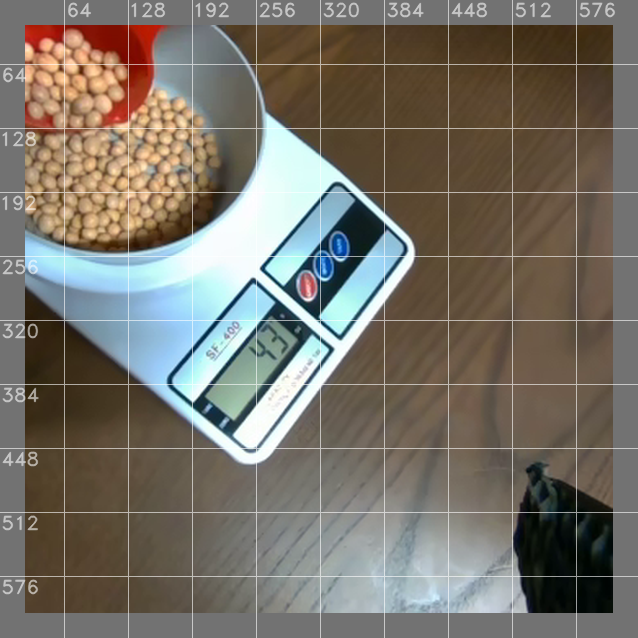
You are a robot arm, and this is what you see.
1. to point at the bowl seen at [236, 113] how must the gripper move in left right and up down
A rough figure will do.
1cm left, 5cm up
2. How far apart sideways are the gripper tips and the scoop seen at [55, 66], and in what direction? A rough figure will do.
8cm left
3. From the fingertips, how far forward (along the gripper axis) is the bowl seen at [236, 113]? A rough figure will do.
19cm
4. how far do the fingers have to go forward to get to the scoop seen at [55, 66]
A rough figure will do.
15cm
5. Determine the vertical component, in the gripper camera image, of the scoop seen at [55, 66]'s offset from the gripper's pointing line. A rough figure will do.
7cm up
